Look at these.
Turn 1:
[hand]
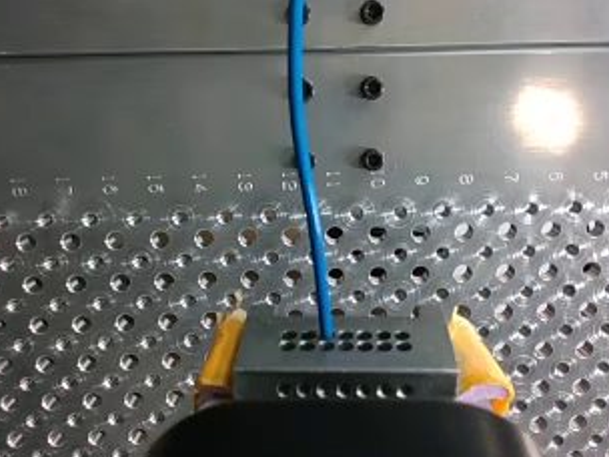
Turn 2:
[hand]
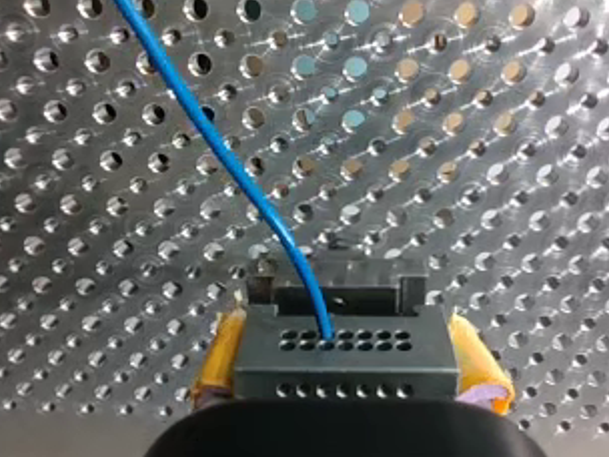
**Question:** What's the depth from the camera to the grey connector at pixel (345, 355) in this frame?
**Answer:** 0.113m

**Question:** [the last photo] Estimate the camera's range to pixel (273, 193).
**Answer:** 0.260m

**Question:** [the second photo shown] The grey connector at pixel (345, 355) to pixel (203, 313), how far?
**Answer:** 0.184m

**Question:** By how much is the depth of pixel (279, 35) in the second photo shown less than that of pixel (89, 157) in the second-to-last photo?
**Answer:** 0.038m

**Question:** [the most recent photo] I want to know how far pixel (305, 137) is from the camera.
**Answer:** 0.249m

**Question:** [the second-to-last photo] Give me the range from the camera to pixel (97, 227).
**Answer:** 0.280m

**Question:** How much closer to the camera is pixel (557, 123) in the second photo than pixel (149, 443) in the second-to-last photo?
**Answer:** 0.065m

